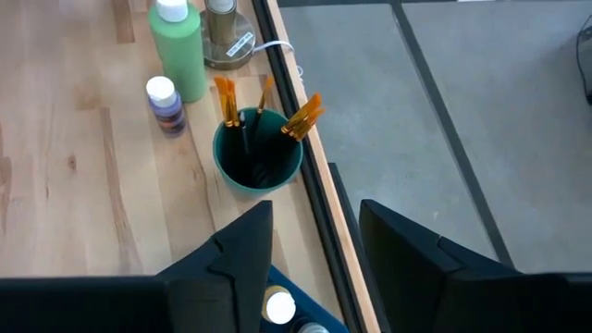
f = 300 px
does the camera sit more than 300 cm from the spot at pixel <566, 143>
Answer yes or no.
no

Looking at this photo, what's the depth of the spot at pixel <302, 76>? Answer in a sentence.
Along the camera's viewing axis, the spot at pixel <302, 76> is 148 cm out.

From the camera, how far is the spot at pixel <391, 139>? Answer in a sentence.
In this image, the depth of the spot at pixel <391, 139> is roughly 149 cm.

How far back from the spot at pixel <508, 245> is the spot at pixel <538, 62> along the optical axis? Answer in a sentence.
The camera's distance to the spot at pixel <538, 62> is greater than its distance to the spot at pixel <508, 245> by 45 cm.

does the spot at pixel <479, 202> sit closer to the lens than the spot at pixel <247, 92> does
Answer yes or no.
no

Kindly provide the distance between the spot at pixel <247, 92> and the spot at pixel <302, 76>. Answer in a sentence.
From the spot at pixel <247, 92> to the spot at pixel <302, 76> it is 109 cm.

